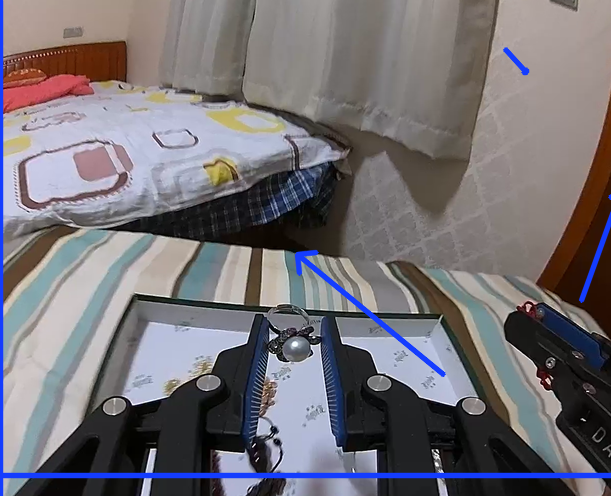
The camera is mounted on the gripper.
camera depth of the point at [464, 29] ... 535 mm
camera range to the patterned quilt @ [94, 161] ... 527 mm
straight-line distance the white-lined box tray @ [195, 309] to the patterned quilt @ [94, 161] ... 488 mm
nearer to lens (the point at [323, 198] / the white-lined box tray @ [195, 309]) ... the white-lined box tray @ [195, 309]
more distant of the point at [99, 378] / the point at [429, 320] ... the point at [429, 320]
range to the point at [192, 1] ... 1006 mm
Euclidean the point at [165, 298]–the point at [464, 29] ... 822 mm
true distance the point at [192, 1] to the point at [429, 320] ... 1532 mm
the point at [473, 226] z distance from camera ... 793 mm
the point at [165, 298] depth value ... 270 mm
